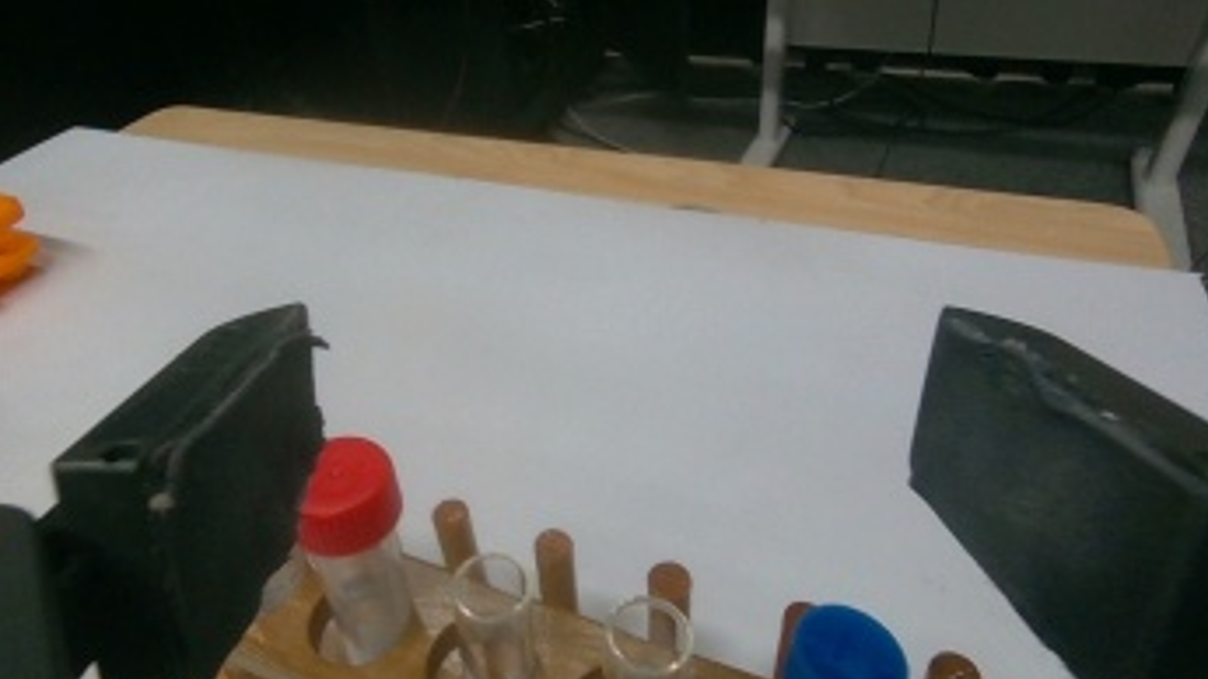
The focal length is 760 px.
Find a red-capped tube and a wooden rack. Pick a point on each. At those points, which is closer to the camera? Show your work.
Red-capped tube: at (348, 498), depth ≈ 13.4 cm
Wooden rack: at (393, 677), depth ≈ 15.4 cm
Compare the depths: 13.4 < 15.4
Answer: red-capped tube
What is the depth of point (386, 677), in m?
0.154
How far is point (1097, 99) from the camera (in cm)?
180.4
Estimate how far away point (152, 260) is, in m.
0.469
